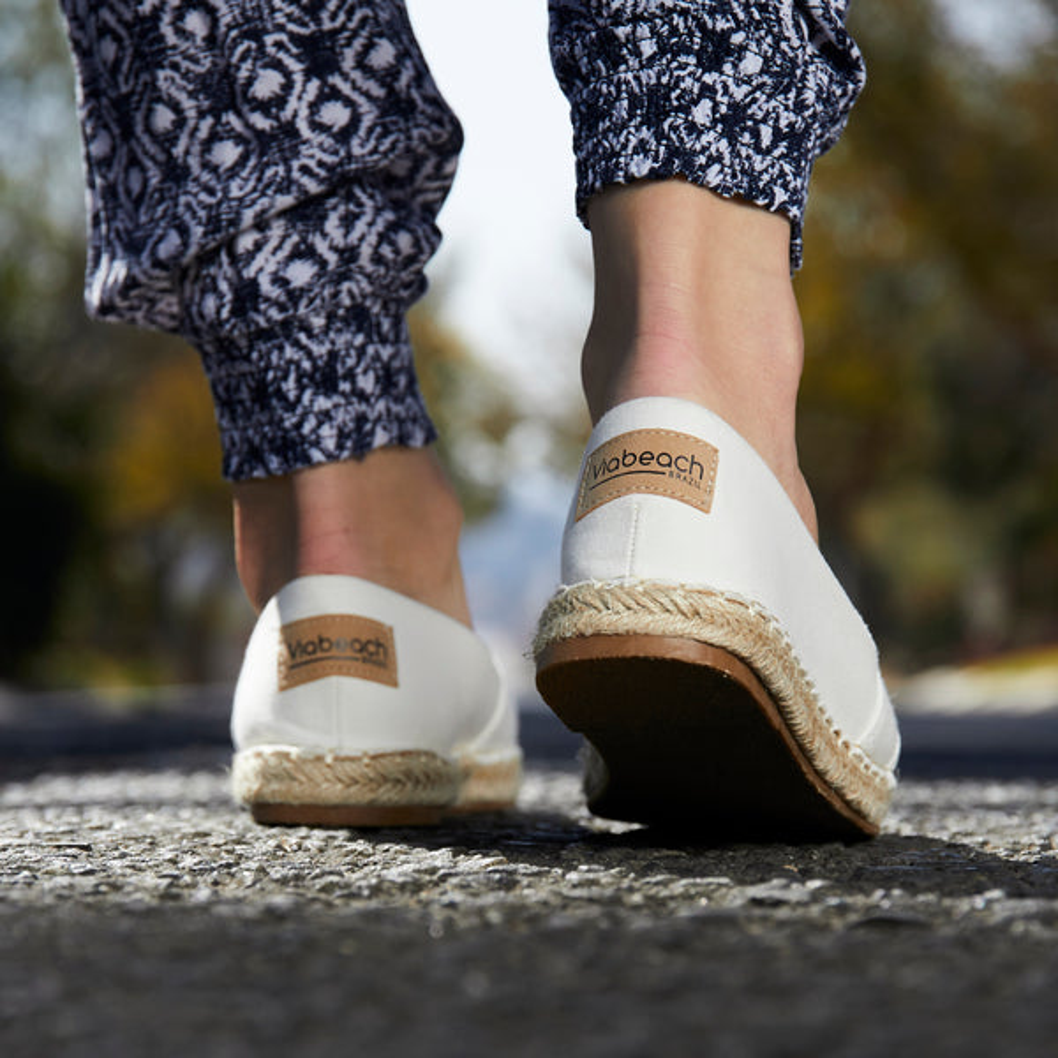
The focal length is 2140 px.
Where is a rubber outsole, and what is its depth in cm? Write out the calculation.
Position in the image: (688, 741)
Opposite edges: (540, 653), (868, 836)
Apparent span = sqrt((868 - 540)^2 + (836 - 653)^2) = 376 px
Actual span ≈ 11.7 cm
Depth = focal length * actual span / apparent span = 2140 * 11.7 / 376 = 66.6 cm
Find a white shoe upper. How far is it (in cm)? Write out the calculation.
Position in the image: (722, 545)
Opposite edges: (595, 429), (898, 736)
Apparent span = sqrt((898 - 595)^2 + (736 - 429)^2) = 431 px
Actual span ≈ 13.8 cm
Depth = focal length * actual span / apparent span = 2140 * 13.8 / 431 = 68.5 cm
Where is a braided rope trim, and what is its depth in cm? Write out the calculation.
Position in the image: (745, 644)
Opposite edges: (575, 584), (893, 778)
Apparent span = sqrt((893 - 575)^2 + (778 - 584)^2) = 373 px
Actual span ≈ 11.5 cm
Depth = focal length * actual span / apparent span = 2140 * 11.5 / 373 = 66.0 cm
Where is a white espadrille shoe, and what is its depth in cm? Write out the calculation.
Position in the image: (711, 640)
Opposite edges: (609, 415), (799, 838)
Apparent span = sqrt((799 - 609)^2 + (838 - 415)^2) = 464 px
Actual span ≈ 14.7 cm
Depth = focal length * actual span / apparent span = 2140 * 14.7 / 464 = 67.8 cm
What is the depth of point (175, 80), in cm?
82.5
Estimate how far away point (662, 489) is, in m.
0.676
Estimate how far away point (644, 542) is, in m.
0.668
